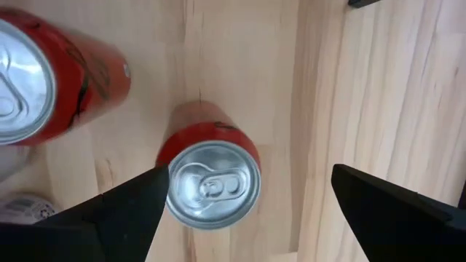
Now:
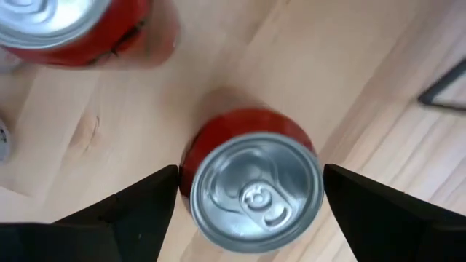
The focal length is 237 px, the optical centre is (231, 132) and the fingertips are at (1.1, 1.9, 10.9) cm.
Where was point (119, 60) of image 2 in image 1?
[88, 113]
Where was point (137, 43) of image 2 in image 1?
[92, 95]
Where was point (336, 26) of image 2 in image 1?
out of view
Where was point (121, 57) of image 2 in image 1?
[88, 111]
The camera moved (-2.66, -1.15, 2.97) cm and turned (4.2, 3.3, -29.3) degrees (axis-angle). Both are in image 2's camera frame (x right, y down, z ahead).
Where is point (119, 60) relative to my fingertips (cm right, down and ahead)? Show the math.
In image 1: (88, 113)
Lens distortion: small
With the camera's turn undone = (88, 113) rotated by (-4.2, -3.3, 29.3) degrees = (96, 57)
Parallax in x = 96 − 119 = -23 px
Pixels from centre = 96 − 231 = -135 px
Depth = (focal length × move right − pixels from centre × move ahead) ÷ parallax = (237 × (-2.66) − (-135) × 2.97) ÷ (-23) = (-630.42 − (-400.95)) ÷ (-23) = -229.47 ÷ (-23) = 10.0 cm
Right of the camera = (x − centre x) × depth ÷ focal length = (119 − 231) × 10.0 ÷ 237 = -4.7 cm
Down from the camera = (y − centre y) × depth ÷ focal length = (60 − 132) × 10.0 ÷ 237 = -3.0 cm
From the fingertips = (right, down, depth) − fingertips = (-4.7, -3.0, 10.0) − (1.1, 1.9, 10.9) = (-5.8, -4.9, -0.9) cm
Would closing now pinch that exact spot? no
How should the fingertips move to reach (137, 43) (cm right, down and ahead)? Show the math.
In image 1: (92, 95)
Lens distortion: small
With the camera's turn undone = (92, 95) rotated by (-4.2, -3.3, 29.3) degrees = (109, 44)
Parallax in x = 109 − 137 = -28 px
Pixels from centre = 109 − 231 = -122 px
Depth = (focal length × move right − pixels from centre × move ahead) ÷ parallax = (237 × (-2.66) − (-122) × 2.97) ÷ (-28) = (-630.42 − (-362.34)) ÷ (-28) = -268.08 ÷ (-28) = 9.6 cm
Right of the camera = (x − centre x) × depth ÷ focal length = (137 − 231) × 9.6 ÷ 237 = -3.8 cm
Down from the camera = (y − centre y) × depth ÷ focal length = (43 − 132) × 9.6 ÷ 237 = -3.6 cm
From the fingertips = (right, down, depth) − fingertips = (-3.8, -3.6, 9.6) − (1.1, 1.9, 10.9) = (-4.9, -5.5, -1.3) cm
Would closing now pinch that exact spot? no
